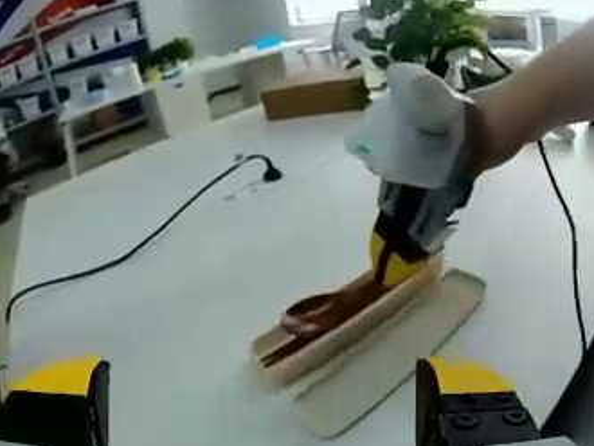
the point at (279, 128) z distance from camera: 101.5 centimetres
viewer distance to the point at (8, 98): 412.3 centimetres
depth to the point at (501, 108): 23.0 centimetres
lens-to-point at (182, 344) distance: 39.8 centimetres
